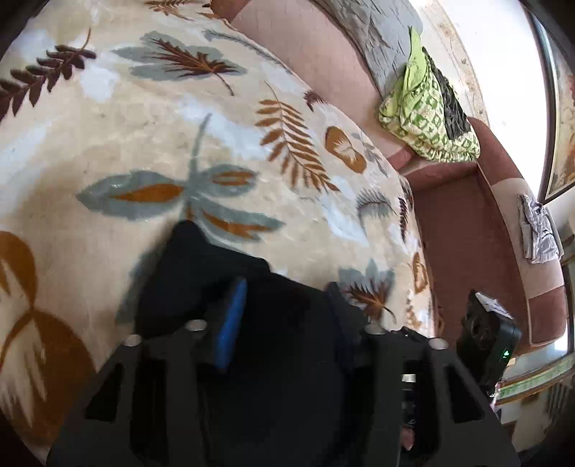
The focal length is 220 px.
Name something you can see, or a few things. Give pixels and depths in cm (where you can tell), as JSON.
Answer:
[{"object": "crumpled grey cloth", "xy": [539, 229]}, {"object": "leaf-patterned blanket", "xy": [151, 119], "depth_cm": 12.2}, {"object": "grey cushion", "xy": [362, 21]}, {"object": "black pants", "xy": [202, 266], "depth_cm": 12.1}, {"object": "green patterned cloth", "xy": [428, 114], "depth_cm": 43.7}]

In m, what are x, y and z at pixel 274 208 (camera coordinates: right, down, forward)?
(-0.010, -0.022, 0.190)

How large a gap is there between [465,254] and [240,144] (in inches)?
30.55

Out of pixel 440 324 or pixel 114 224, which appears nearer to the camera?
pixel 114 224

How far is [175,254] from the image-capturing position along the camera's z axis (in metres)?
0.112

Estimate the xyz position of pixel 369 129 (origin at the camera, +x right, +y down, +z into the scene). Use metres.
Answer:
(0.242, -0.304, 0.558)

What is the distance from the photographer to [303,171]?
0.808 ft

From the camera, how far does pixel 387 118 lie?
495 mm

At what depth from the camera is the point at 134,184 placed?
0.106 metres

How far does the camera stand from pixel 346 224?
0.916 ft

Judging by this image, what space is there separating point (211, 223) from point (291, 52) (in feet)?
1.610

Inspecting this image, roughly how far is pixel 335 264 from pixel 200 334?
0.181 m

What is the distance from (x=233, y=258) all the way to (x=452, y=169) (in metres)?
0.887

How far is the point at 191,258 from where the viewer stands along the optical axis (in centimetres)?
11.8

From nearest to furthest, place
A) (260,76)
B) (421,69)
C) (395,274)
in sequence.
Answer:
(260,76) < (395,274) < (421,69)

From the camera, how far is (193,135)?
14.1 cm

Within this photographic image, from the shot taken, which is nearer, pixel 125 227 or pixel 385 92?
pixel 125 227

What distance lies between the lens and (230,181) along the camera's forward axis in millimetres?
161
